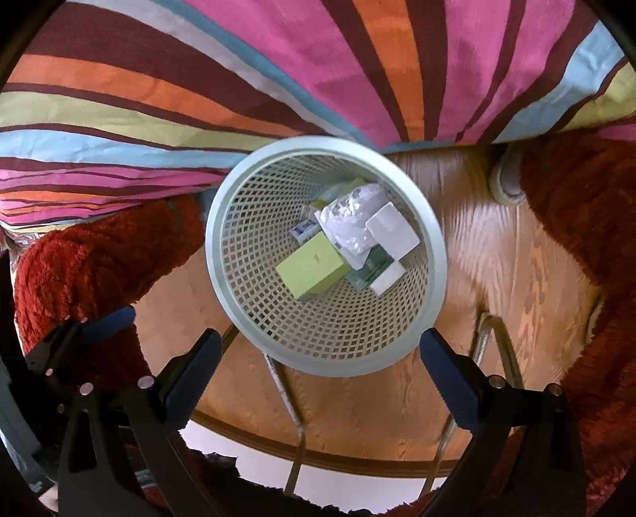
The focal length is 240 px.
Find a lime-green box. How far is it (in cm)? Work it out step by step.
Location: (312, 266)
Opposite edges: (288, 288), (336, 251)
Apparent size = sqrt((336 - 288)^2 + (288 - 251)^2) = 61 px
Physical size: about 8.2 cm
Distance = focal length * physical size / apparent size = 240 * 8.2 / 61 = 32.3 cm
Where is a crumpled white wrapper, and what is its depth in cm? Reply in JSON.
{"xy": [348, 222], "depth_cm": 29.3}
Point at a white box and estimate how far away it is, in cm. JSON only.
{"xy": [391, 230], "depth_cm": 20.9}
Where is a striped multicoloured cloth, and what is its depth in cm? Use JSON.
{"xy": [238, 79], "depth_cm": 7.9}
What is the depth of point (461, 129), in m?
0.174
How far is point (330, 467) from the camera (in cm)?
65.9
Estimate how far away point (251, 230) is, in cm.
30.7
